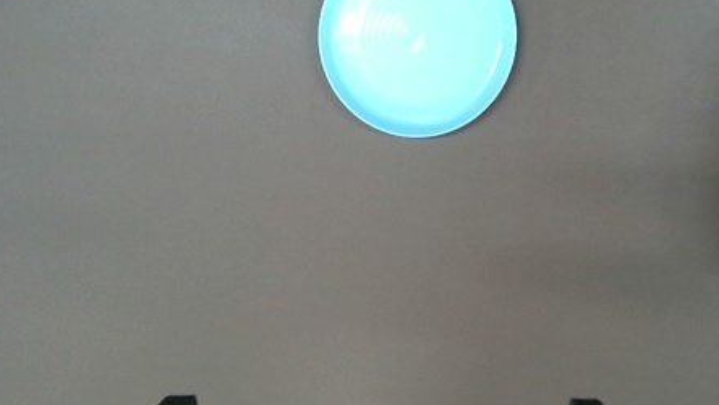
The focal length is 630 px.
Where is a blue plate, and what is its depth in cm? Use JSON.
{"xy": [415, 33], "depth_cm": 59.7}
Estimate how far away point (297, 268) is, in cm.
65.3
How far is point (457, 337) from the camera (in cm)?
65.5
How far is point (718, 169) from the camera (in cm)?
60.5
